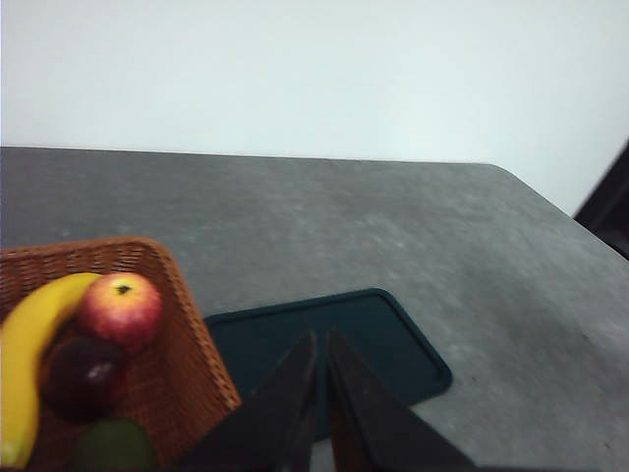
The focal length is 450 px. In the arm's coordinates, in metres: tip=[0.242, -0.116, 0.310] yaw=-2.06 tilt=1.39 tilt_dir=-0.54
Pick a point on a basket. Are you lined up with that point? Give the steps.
Basket: pixel (182, 390)
Where the gripper would land if lowered straight down: below the picture
Offset right in the picture ≈ -0.063 m
Offset up in the picture ≈ 0.175 m
Picture right, in the arm's axes = (cos(yaw), sin(yaw)) = (cos(-2.06), sin(-2.06)) = (-0.470, -0.883)
Picture up, in the arm's axes = (-sin(yaw), cos(yaw)) = (0.883, -0.470)
Move = offset right × picture right + offset up × picture up = -0.063 × (-0.470, -0.883) + 0.175 × (0.883, -0.470) = (0.184, -0.027) m
Target = tip + move = (0.242, -0.116) + (0.184, -0.027) = (0.426, -0.143) m
Length of the move = √(0.184² + (-0.027)²) = 0.186 m
Lined up (within 0.02 m)? 0.186 ≥ 0.02, so no
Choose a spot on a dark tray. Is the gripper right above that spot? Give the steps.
Dark tray: pixel (252, 338)
Where the gripper would land if lowered straight down: below the picture
Offset right in the picture ≈ -0.011 m
Offset up in the picture ≈ 0.272 m
Picture right, in the arm's axes = (cos(yaw), sin(yaw)) = (cos(-2.06), sin(-2.06)) = (-0.470, -0.883)
Picture up, in the arm's axes = (-sin(yaw), cos(yaw)) = (0.883, -0.470)
Move = offset right × picture right + offset up × picture up = -0.011 × (-0.470, -0.883) + 0.272 × (0.883, -0.470) = (0.245, -0.118) m
Target = tip + move = (0.242, -0.116) + (0.245, -0.118) = (0.487, -0.234) m
Length of the move = √(0.245² + (-0.118)²) = 0.272 m
Lined up (within 0.02 m)? 0.272 ≥ 0.02, so no
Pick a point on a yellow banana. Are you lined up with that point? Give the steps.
Yellow banana: pixel (29, 328)
Where the gripper would land if lowered straight down: below the picture
Offset right in the picture ≈ -0.192 m
Offset up in the picture ≈ 0.184 m
Picture right, in the arm's axes = (cos(yaw), sin(yaw)) = (cos(-2.06), sin(-2.06)) = (-0.470, -0.883)
Picture up, in the arm's axes = (-sin(yaw), cos(yaw)) = (0.883, -0.470)
Move = offset right × picture right + offset up × picture up = -0.192 × (-0.470, -0.883) + 0.184 × (0.883, -0.470) = (0.253, 0.083) m
Target = tip + move = (0.242, -0.116) + (0.253, 0.083) = (0.495, -0.033) m
Length of the move = √(0.253² + 0.083²) = 0.266 m
Lined up (within 0.02 m)? 0.266 ≥ 0.02, so no
